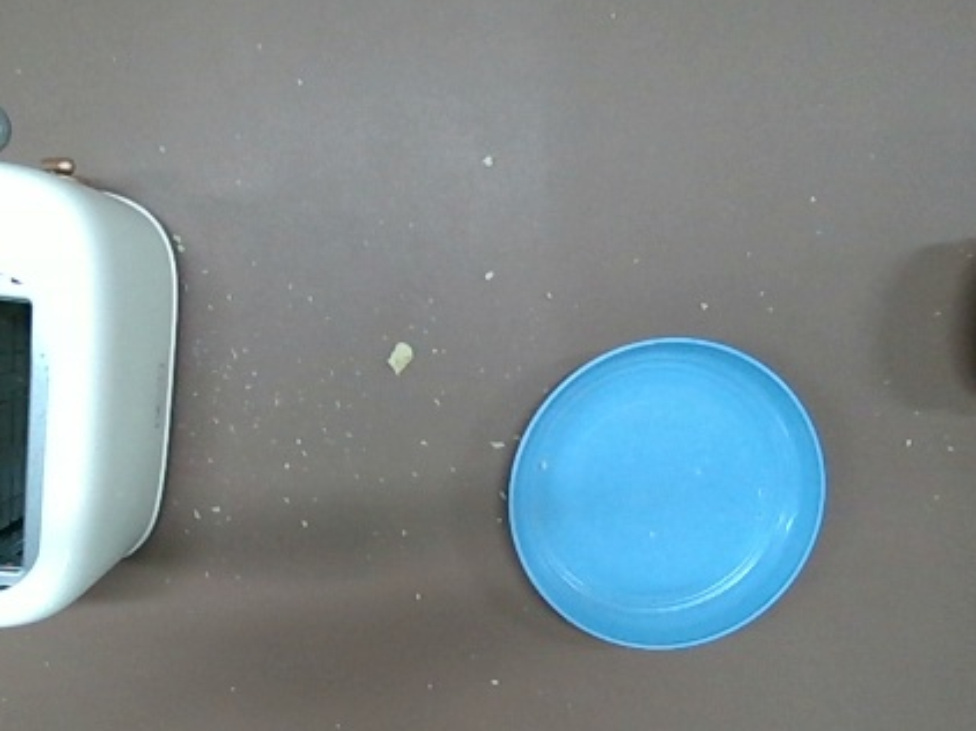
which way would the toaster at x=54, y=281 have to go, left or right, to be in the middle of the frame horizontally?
right
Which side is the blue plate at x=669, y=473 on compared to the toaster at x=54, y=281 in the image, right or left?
right
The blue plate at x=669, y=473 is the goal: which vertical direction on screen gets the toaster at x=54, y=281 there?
down
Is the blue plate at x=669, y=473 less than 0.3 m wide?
Yes.
